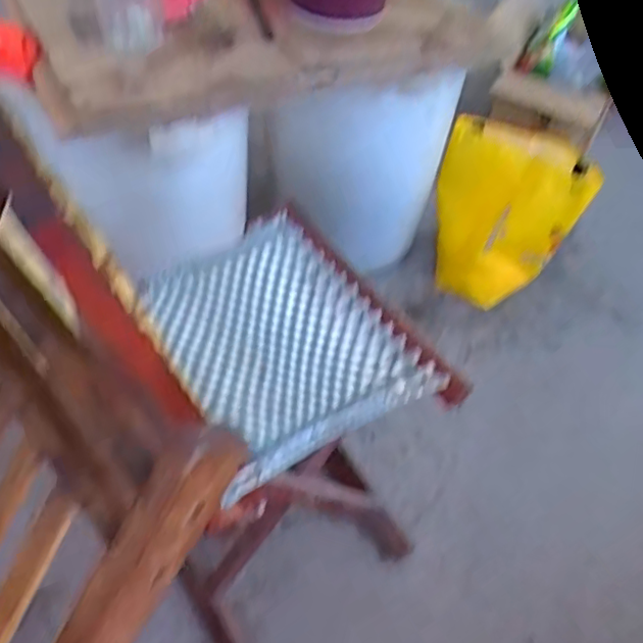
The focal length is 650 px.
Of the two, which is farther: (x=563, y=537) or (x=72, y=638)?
(x=563, y=537)

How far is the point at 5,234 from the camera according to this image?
1.727 ft

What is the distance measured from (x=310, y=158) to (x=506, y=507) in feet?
2.09

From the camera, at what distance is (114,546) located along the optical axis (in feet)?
1.22

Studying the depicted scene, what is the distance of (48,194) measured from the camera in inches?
15.90

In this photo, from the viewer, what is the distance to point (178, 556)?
39.3cm

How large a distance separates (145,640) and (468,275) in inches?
32.78

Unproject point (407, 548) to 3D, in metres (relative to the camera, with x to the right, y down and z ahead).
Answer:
(0.130, 0.343, 0.985)

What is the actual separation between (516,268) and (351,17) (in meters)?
0.56

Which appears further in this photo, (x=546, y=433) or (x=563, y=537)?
(x=546, y=433)

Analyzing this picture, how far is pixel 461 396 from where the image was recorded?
70.8 cm

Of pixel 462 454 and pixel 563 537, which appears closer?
pixel 563 537

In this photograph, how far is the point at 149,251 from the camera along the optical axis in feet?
3.50

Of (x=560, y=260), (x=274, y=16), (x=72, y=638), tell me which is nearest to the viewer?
(x=72, y=638)

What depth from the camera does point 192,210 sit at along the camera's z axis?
1034 millimetres

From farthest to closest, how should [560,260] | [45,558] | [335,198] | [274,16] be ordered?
[560,260], [335,198], [274,16], [45,558]

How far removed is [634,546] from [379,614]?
422 mm

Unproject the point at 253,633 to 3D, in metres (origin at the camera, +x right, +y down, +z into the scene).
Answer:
(-0.093, 0.428, 0.893)

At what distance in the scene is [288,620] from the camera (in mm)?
910

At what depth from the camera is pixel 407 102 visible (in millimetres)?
1023

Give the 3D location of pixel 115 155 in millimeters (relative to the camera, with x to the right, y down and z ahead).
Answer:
(-278, -224, 879)

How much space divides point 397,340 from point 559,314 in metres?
0.72

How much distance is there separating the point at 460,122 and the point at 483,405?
1.777 feet
